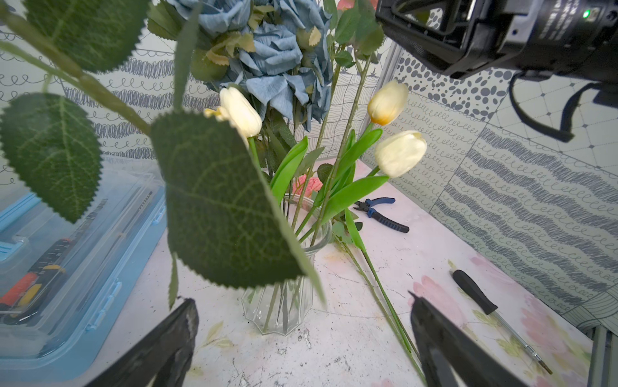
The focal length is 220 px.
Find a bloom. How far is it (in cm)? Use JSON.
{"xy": [400, 152], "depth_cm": 18.9}
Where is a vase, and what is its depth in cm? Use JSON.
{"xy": [269, 315], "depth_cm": 29.5}
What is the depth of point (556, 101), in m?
0.46
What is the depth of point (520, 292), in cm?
48.8
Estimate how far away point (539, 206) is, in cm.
50.7
